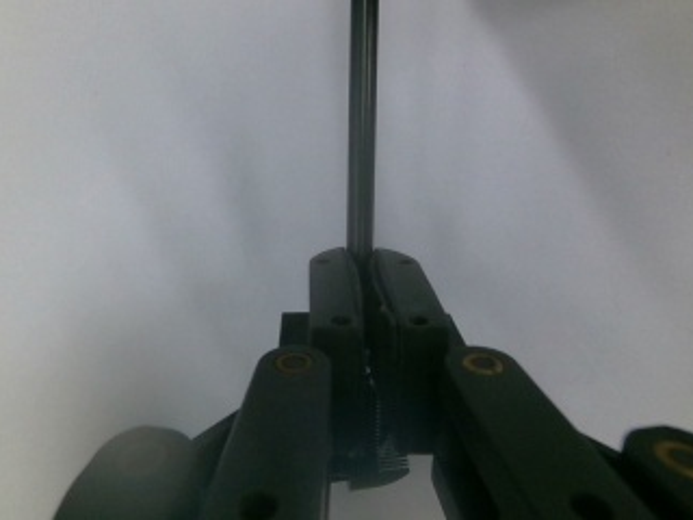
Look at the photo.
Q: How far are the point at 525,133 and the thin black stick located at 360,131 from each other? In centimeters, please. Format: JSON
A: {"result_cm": 4.6}
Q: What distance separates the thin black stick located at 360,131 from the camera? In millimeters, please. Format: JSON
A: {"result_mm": 103}
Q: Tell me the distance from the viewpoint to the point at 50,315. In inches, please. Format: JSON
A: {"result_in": 5.4}
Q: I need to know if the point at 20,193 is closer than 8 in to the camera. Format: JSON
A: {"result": true}
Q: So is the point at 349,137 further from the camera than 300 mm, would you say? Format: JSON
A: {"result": false}
